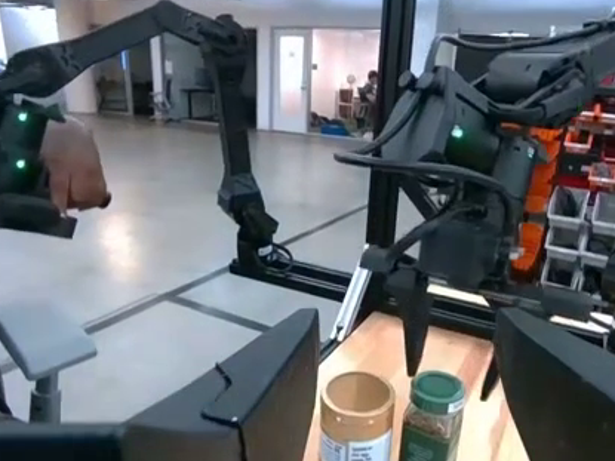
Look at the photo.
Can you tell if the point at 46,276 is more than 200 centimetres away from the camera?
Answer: Yep
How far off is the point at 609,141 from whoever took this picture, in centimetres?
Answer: 212
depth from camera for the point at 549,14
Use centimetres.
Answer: 423
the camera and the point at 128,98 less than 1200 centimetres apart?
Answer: Yep
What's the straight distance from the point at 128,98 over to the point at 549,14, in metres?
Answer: 4.64
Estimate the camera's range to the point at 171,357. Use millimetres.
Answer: 2186
